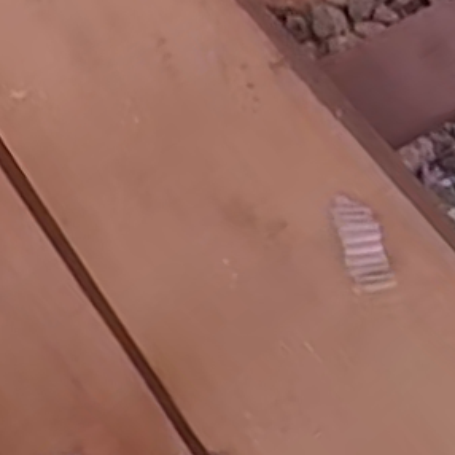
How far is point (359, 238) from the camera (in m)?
0.538
